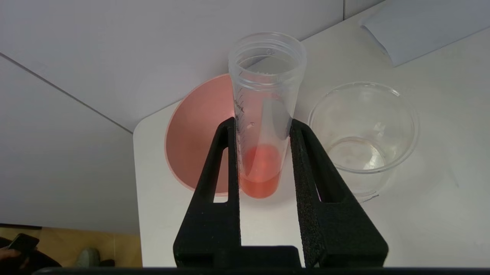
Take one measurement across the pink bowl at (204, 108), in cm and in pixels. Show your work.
Physical span ≈ 13.3 cm
Edges: (172, 172), (224, 74)
Span in pixels = sqrt((224 - 172)^2 + (172 - 74)^2) = 111 px
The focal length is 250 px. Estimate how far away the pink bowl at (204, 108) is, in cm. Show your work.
Depth = focal length * physical span / span in pixels = 250 * 13.3 / 111 = 30.0 cm
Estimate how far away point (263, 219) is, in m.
0.29
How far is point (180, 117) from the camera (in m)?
0.31
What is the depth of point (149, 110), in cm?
41.5
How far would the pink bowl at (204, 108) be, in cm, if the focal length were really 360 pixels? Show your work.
Depth = focal length * physical span / span in pixels = 360 * 13.3 / 111 = 43.1 cm
